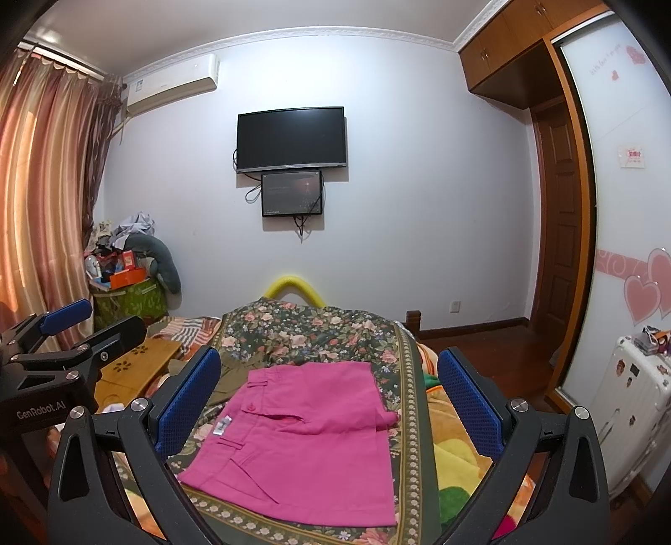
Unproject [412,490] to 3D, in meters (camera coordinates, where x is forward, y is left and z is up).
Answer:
(0.287, -0.132, -0.331)

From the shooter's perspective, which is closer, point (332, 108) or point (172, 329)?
point (172, 329)

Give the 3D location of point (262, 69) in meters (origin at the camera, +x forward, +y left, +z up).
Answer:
(1.444, 0.498, 1.586)

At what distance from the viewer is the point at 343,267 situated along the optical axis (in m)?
1.813

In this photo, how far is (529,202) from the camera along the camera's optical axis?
1.733m

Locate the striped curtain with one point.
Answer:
[38,201]

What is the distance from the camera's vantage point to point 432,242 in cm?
179.4

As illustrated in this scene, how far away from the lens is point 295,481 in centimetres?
30.3

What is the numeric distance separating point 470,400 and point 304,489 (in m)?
0.351

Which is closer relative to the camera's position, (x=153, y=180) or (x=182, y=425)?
(x=182, y=425)

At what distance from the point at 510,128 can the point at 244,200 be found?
7.650 ft

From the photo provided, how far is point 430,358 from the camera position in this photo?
68.2cm

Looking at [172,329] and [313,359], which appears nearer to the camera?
[313,359]

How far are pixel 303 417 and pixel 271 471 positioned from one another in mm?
162

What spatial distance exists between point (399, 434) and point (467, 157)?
198.1 centimetres

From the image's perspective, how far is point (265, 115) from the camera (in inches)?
58.43

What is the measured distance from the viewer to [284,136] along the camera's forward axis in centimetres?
152.4

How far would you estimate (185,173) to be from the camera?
5.314 ft

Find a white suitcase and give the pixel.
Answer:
(633,403)
